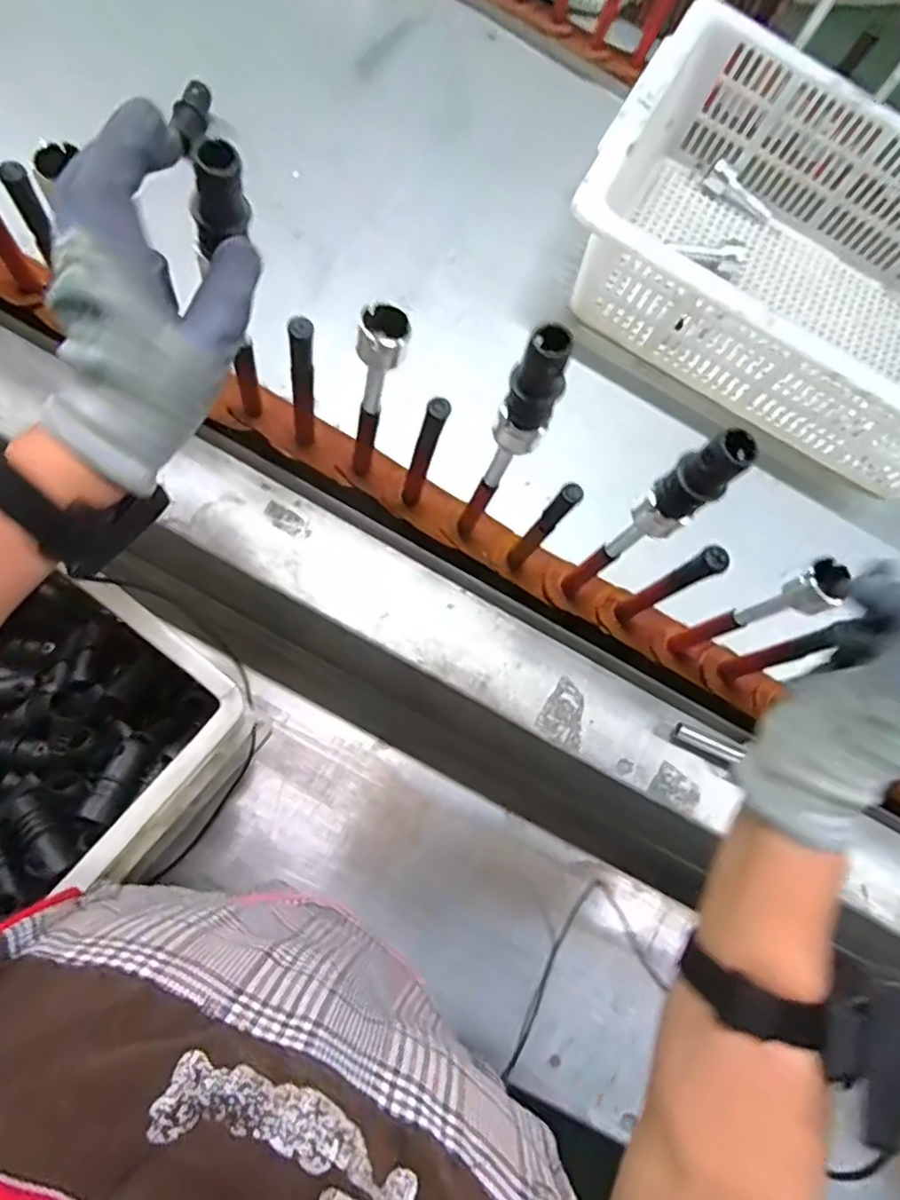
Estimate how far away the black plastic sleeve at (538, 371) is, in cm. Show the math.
Endpoints: (563, 326), (515, 428)
Actual span ≈ 6.4 cm
Span in the image = √((563 - 515)² + (428 - 326)²) = 113 px
Focal length ≈ 640 px
Depth = focal length · actual span / span in the image = 640 · 6.4 / 113 = 36.2 cm
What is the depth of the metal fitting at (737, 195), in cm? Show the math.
Endpoints: (710, 167), (767, 223)
Actual span ≈ 9.6 cm
Span in the image = √((767 - 710)² + (223 - 167)²) = 80 px
Depth = focal length · actual span / span in the image = 640 · 9.6 / 80 = 76.8 cm
